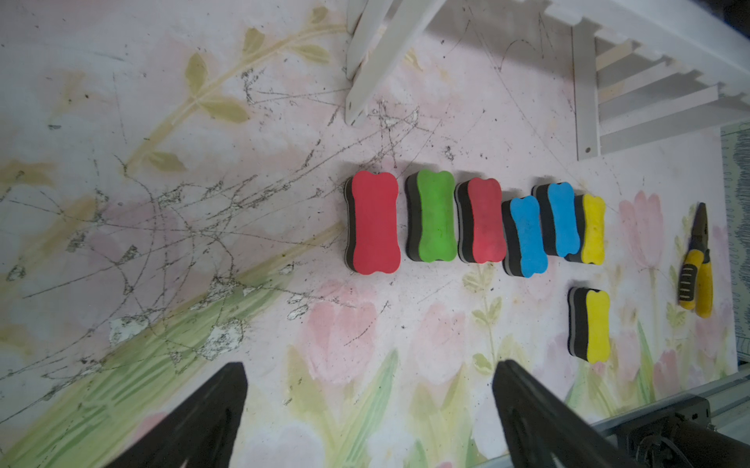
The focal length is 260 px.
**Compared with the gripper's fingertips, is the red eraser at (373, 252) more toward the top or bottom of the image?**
top

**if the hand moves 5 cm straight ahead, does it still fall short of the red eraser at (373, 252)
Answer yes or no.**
yes

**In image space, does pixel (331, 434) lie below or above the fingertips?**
below

